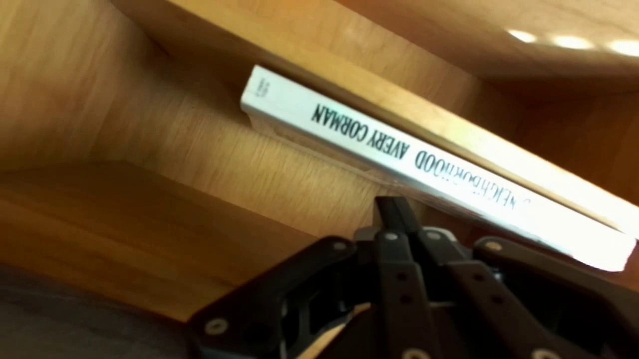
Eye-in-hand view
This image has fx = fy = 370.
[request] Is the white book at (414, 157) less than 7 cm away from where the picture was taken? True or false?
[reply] false
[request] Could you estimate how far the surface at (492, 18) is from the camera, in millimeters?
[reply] approximately 198 mm
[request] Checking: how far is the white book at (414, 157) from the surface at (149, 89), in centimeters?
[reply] approximately 18.2 cm
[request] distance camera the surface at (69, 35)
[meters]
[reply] approximately 0.135 m
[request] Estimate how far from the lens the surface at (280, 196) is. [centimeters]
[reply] approximately 26.6 cm
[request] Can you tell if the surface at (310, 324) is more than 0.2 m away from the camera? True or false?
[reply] false
